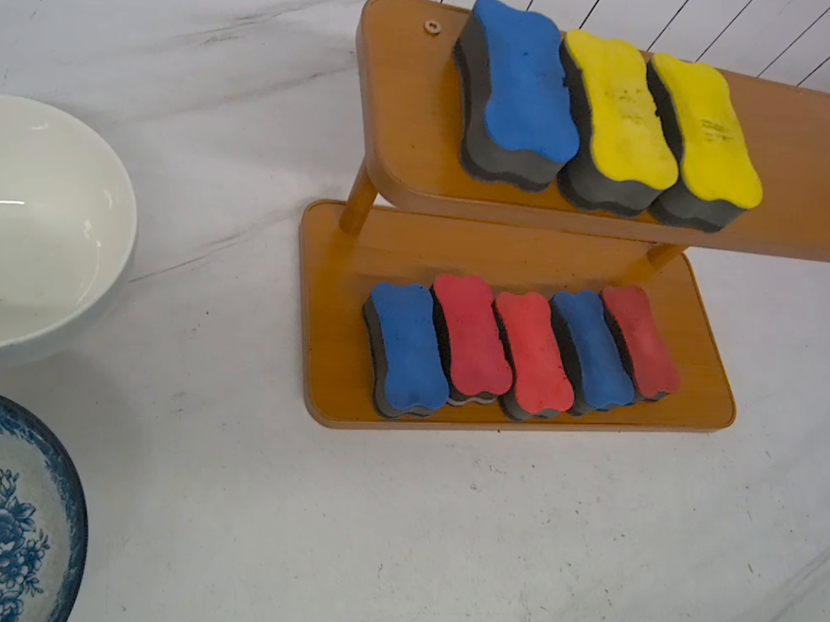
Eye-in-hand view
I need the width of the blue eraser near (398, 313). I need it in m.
0.036 m
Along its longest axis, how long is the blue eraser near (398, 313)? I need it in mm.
69 mm
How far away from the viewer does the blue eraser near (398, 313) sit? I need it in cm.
31.2 cm
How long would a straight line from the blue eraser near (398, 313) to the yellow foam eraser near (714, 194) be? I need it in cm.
15.1 cm
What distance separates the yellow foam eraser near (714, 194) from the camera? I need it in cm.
21.5 cm
